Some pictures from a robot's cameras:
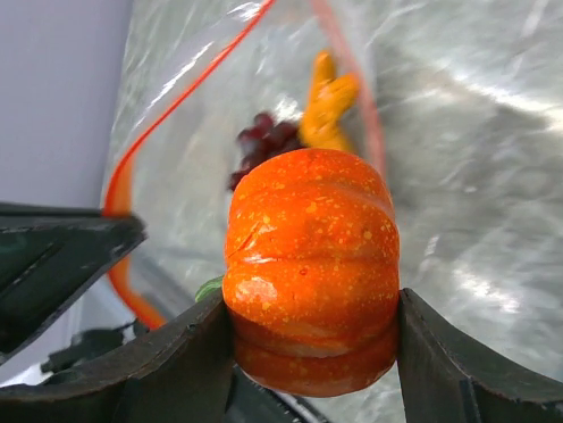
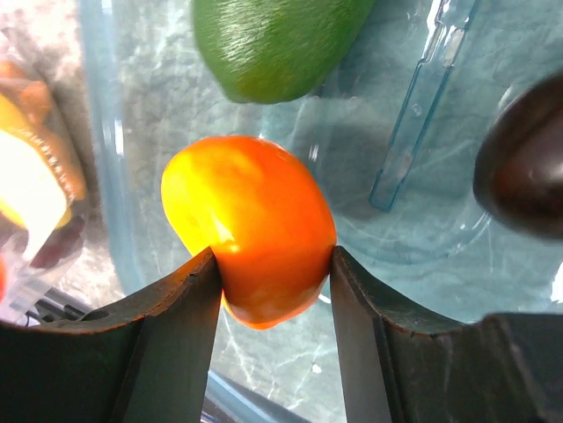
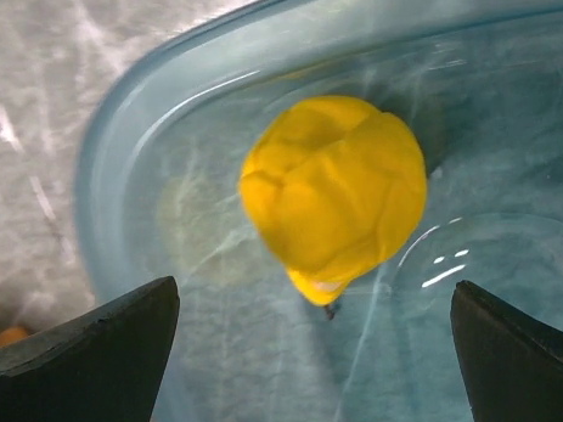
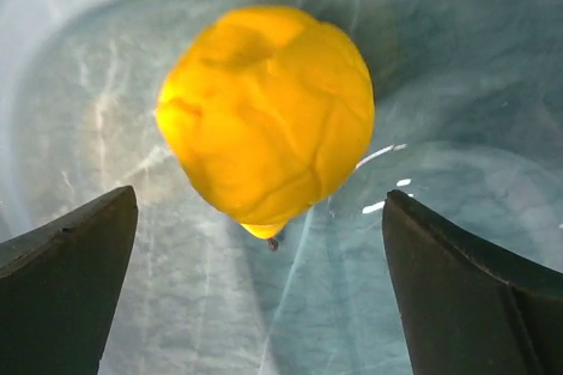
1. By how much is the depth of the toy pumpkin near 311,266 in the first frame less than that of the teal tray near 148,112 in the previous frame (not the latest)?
101 millimeters
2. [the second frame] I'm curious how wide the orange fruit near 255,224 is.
48 millimeters
